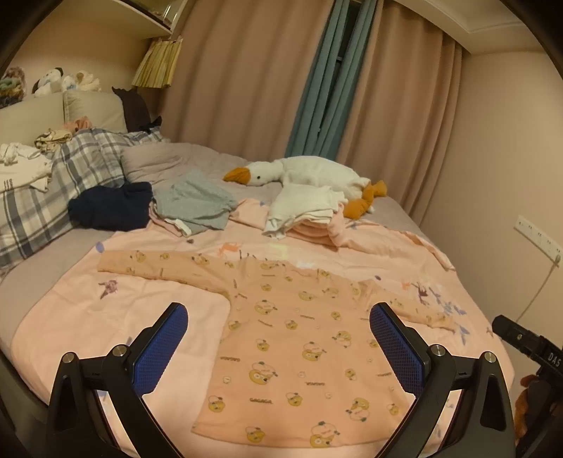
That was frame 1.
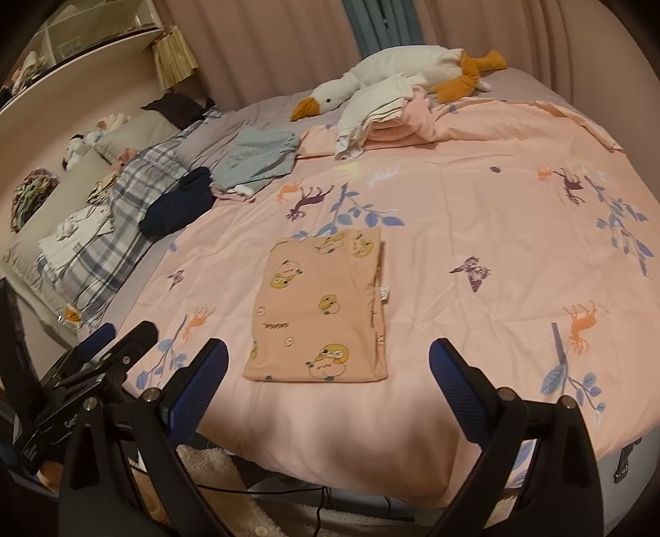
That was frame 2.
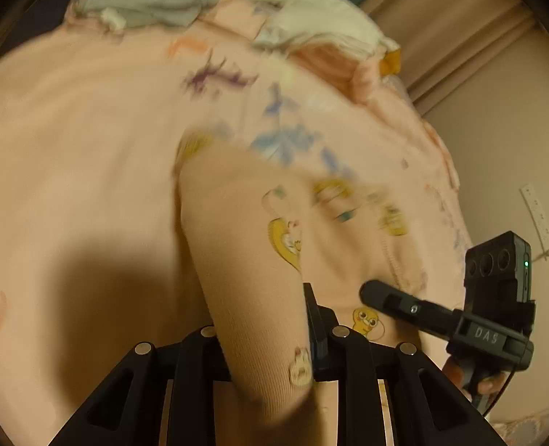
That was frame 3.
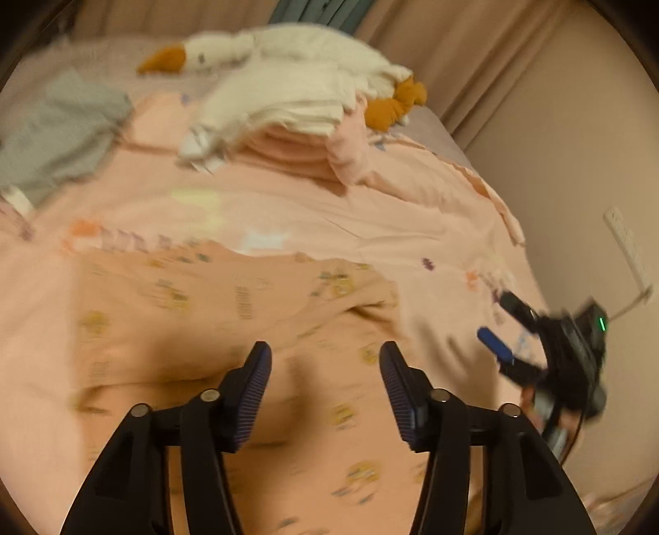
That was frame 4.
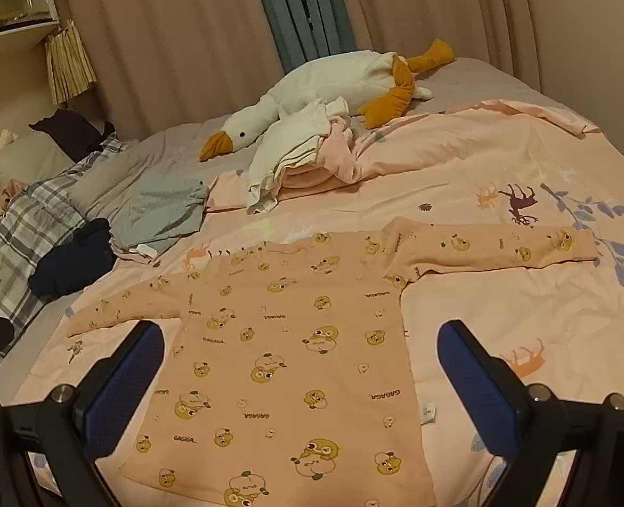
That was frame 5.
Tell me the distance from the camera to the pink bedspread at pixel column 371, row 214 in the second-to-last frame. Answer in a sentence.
The camera is 414 mm from the pink bedspread at pixel column 371, row 214 in the second-to-last frame.

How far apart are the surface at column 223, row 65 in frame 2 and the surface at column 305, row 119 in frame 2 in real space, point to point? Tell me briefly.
They're about 1009 mm apart.

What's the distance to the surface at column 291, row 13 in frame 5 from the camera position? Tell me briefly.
Maybe 1174 mm.

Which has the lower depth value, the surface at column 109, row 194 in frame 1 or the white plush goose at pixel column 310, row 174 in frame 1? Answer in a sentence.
The surface at column 109, row 194 in frame 1 is closer to the camera.

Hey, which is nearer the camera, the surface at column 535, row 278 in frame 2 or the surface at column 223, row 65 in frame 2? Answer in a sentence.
The surface at column 535, row 278 in frame 2 is the nearer one.

